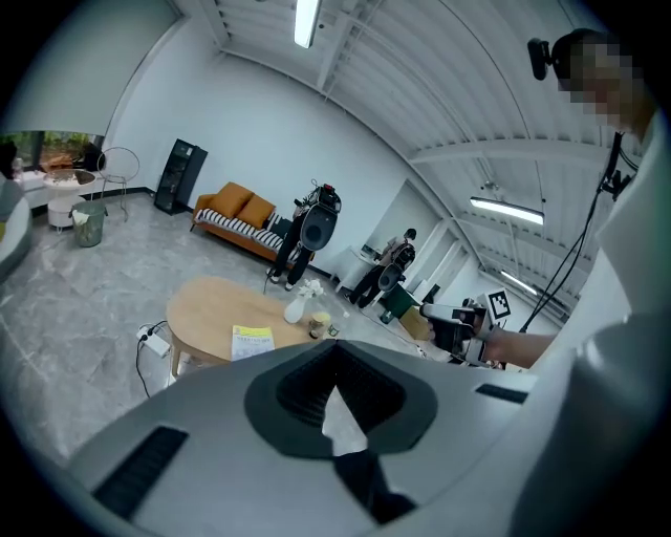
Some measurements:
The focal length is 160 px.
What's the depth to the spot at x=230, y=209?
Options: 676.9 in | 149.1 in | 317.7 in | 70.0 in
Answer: 70.0 in
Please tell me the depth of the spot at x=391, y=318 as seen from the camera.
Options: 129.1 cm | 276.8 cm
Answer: 276.8 cm
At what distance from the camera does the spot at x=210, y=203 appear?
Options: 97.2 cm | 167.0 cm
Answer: 167.0 cm
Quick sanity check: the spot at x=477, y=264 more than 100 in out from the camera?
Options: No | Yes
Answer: Yes
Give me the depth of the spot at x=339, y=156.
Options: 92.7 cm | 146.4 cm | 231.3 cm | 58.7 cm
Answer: 231.3 cm
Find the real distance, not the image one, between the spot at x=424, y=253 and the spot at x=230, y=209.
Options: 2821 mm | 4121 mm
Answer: 4121 mm
